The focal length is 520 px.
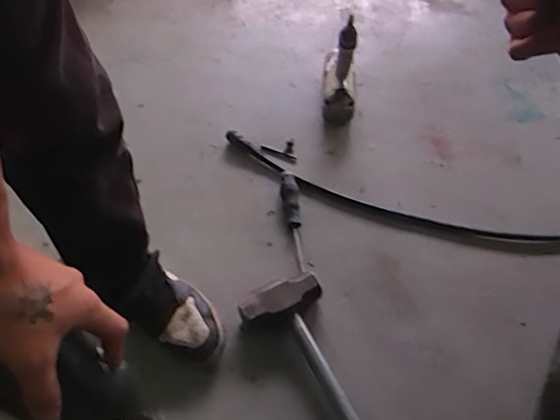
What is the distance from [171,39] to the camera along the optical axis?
1226 mm

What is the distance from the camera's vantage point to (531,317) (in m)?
0.829

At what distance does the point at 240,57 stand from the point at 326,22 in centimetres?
22.2

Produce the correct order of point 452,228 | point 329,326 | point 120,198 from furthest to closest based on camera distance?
point 452,228, point 329,326, point 120,198

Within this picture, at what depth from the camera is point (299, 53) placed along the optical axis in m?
1.182

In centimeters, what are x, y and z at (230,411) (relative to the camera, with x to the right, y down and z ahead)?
(-7.4, 29.7, 76.1)

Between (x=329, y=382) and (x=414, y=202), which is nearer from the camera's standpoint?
(x=329, y=382)

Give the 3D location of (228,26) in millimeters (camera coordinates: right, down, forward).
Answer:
(-124, -443, 1246)

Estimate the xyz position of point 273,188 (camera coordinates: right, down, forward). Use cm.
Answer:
(-1.3, -4.1, 96.4)

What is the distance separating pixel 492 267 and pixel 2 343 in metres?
0.789

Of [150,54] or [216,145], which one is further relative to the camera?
[150,54]

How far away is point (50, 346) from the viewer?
328mm

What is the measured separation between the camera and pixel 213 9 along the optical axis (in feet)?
4.164

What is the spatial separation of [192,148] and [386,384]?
1.860 ft

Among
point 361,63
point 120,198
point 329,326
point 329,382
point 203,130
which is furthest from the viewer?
point 361,63

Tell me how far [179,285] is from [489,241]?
21.53 inches

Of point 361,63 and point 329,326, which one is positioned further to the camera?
point 361,63

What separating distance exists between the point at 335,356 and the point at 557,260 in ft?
1.359

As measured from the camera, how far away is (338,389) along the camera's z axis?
74.8 centimetres

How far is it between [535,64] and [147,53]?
0.853m

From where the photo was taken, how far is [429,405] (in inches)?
30.11

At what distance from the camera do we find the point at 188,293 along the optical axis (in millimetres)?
806

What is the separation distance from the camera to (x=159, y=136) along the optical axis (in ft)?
3.461
